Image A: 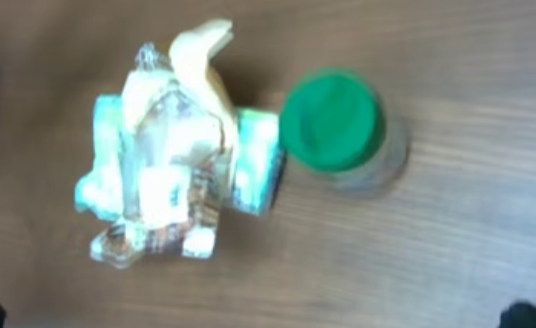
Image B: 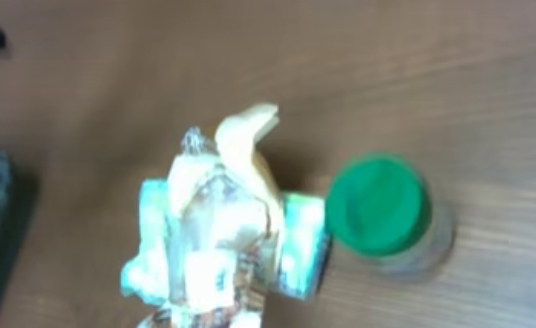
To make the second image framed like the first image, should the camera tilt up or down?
down
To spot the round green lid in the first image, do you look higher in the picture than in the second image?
yes
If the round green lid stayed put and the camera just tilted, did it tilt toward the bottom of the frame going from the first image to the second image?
no
